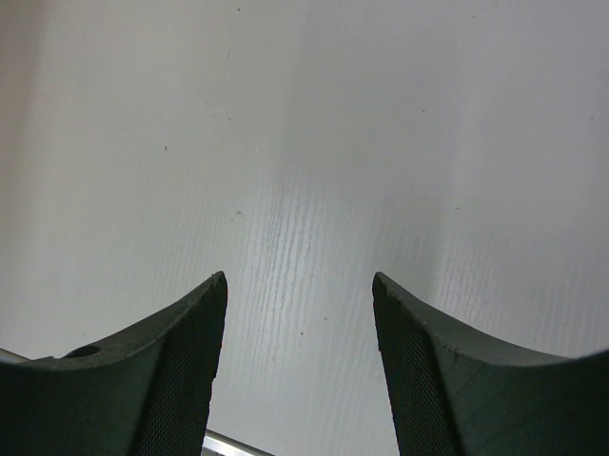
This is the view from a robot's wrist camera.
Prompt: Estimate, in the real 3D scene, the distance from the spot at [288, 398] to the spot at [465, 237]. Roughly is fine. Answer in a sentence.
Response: I'd say 16 centimeters.

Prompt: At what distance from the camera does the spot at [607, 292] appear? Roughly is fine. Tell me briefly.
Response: Maybe 21 centimeters.

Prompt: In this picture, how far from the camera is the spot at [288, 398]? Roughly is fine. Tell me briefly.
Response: Roughly 26 centimeters from the viewpoint.

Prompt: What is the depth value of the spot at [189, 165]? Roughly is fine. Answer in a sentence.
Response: I'd say 29 centimeters.

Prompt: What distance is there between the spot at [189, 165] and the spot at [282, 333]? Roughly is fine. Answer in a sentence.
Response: I'd say 15 centimeters.

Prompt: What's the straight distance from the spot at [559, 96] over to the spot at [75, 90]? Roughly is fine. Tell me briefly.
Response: Somewhere around 37 centimeters.

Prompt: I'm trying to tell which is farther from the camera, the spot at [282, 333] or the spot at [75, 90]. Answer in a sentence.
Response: That would be the spot at [75, 90].

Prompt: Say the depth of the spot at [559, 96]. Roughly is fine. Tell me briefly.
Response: Close to 22 centimeters.

